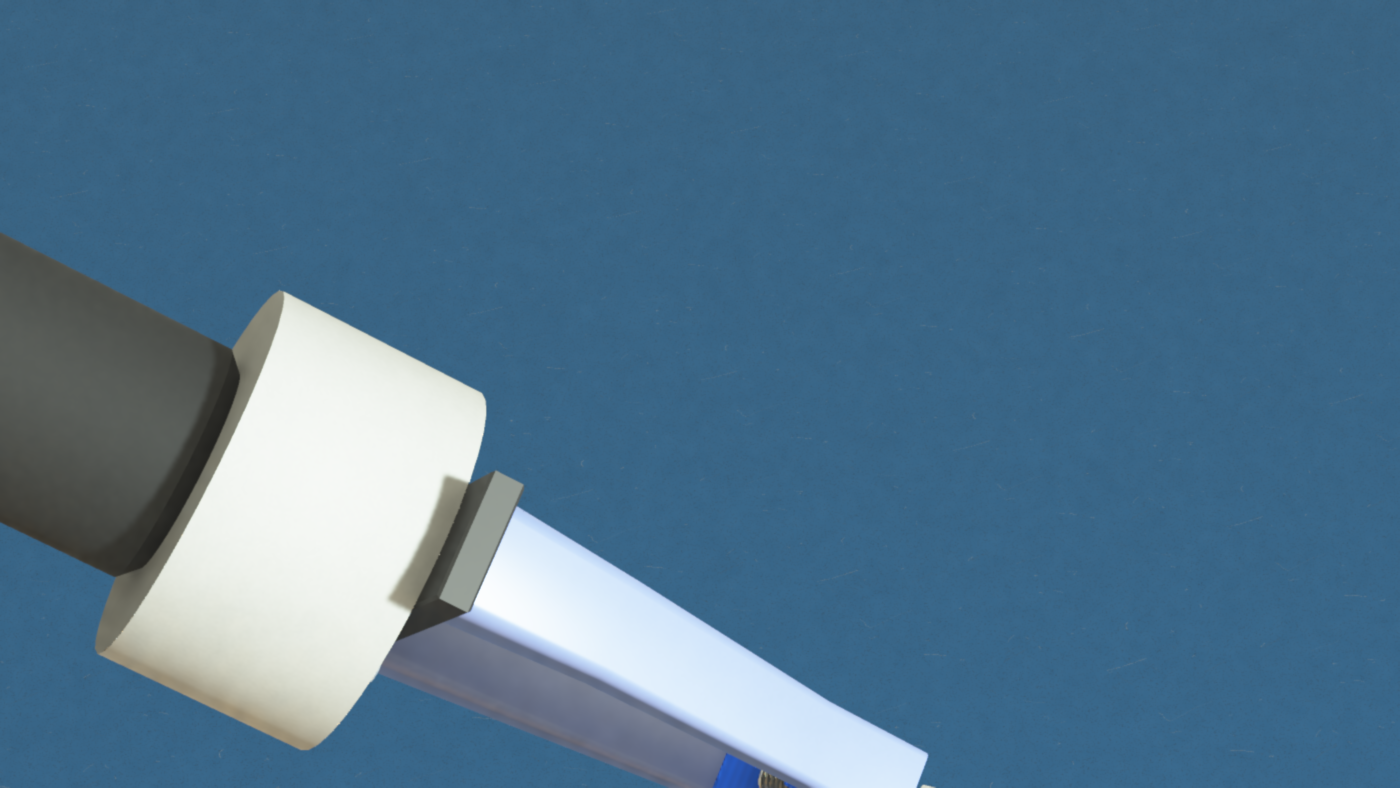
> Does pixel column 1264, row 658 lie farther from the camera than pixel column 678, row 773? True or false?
true
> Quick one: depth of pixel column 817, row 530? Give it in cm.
260.5 centimetres
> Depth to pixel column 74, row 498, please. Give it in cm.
48.8 centimetres
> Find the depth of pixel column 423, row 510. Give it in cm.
48.9 centimetres
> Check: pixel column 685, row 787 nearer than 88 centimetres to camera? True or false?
true
